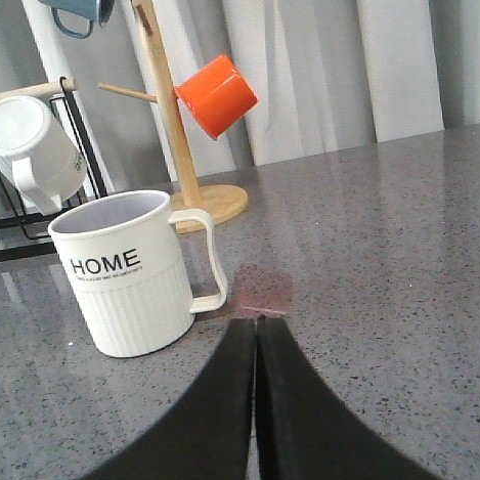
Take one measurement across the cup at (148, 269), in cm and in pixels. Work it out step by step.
Physical size ~ 11.7 cm
Endpoints: (118, 194), (176, 337)
Apparent size = sqrt((176 - 118)**2 + (337 - 194)**2) = 154 px
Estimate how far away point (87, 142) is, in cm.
60.5
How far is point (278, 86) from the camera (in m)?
0.710
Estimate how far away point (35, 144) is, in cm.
50.1
